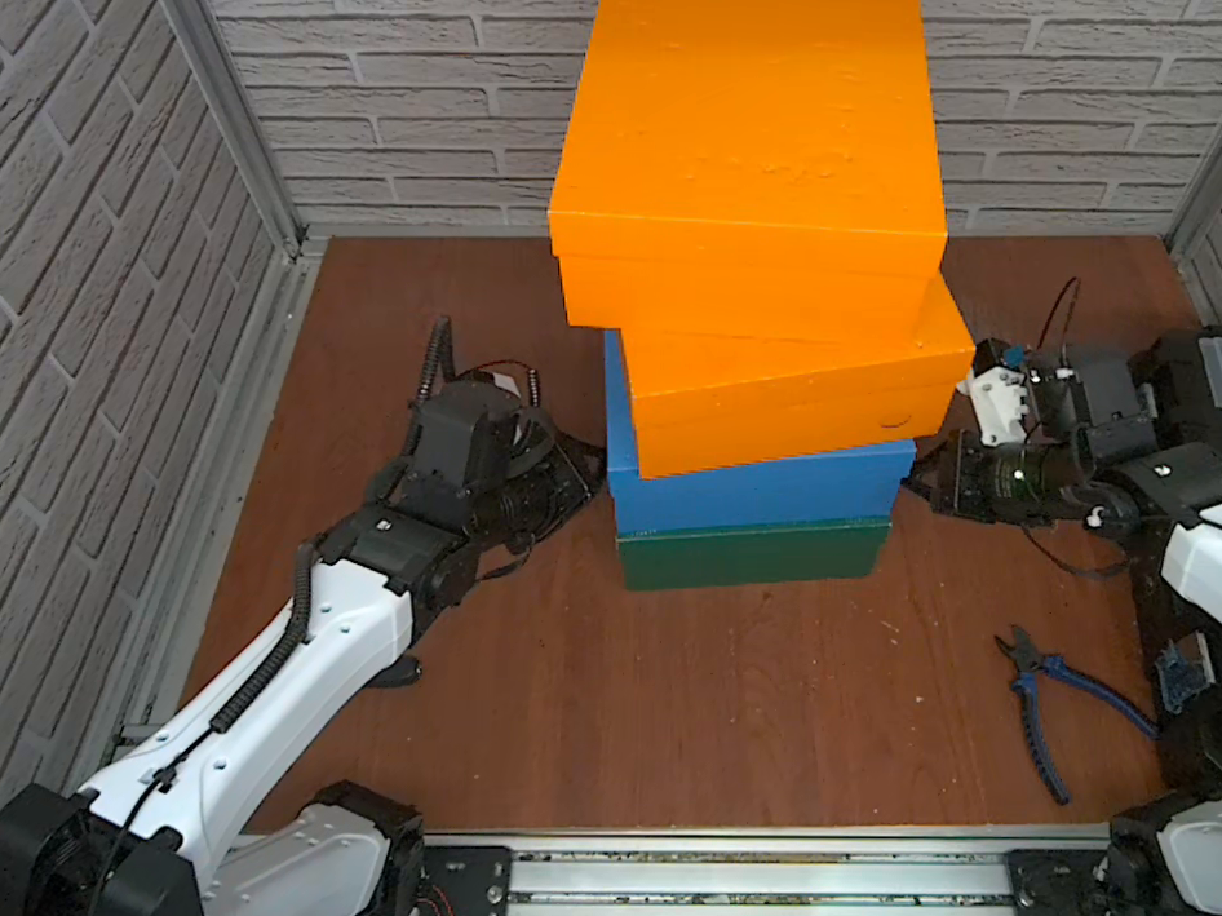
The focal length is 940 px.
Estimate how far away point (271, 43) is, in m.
1.051
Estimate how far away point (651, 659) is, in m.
0.884
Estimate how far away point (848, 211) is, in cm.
58.8
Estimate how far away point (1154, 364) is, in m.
0.921
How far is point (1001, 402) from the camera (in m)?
0.756
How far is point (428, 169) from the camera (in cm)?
119.1
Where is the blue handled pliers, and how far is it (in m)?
(1030, 662), 0.872 m
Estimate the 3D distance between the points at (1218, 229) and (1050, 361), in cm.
71.7
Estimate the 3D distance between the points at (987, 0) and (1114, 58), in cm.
17.9
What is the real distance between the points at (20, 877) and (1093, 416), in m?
0.628
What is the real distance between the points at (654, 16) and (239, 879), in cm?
62.3
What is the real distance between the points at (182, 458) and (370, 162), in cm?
41.6
